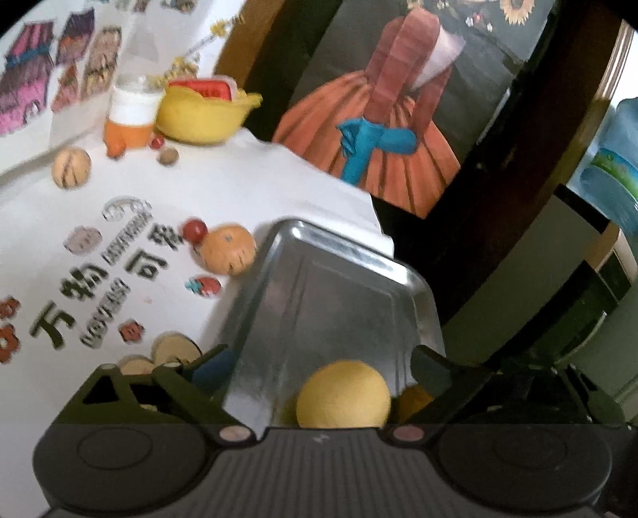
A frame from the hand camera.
How far back from the lens is the yellow lemon @ <343, 393>, in meters? Roughly is fine. Number only.
Answer:
0.16
Give the depth of the orange fruit @ <229, 249> relative to the camera. Report lengths in meters. Roughly is fine. Number only.
Answer:
0.24
Camera distance of the yellow bowl @ <203, 116>, in meters? Roughly is fine. Number only.
Answer:
0.39
How far is the white-and-orange bottle @ <132, 116> away from the yellow bowl @ <203, 116>, in meters? Roughly is fine. Number only.
Answer:
0.12
What's the distance from my viewpoint to the small red fruit @ <158, 142>, in meters? Roughly is fine. Number only.
Answer:
0.37
Which sits further from the lens, the red cherry @ <195, 230> or the white-and-orange bottle @ <132, 116>?
Answer:
white-and-orange bottle
Say the depth of the metal tray @ <339, 287>. Report lengths in meters. Roughly is fine. Number only.
Answer:
0.32
Is the separation between pixel <349, 95> and the camera under 0.3 m? True or false?
Answer:
false
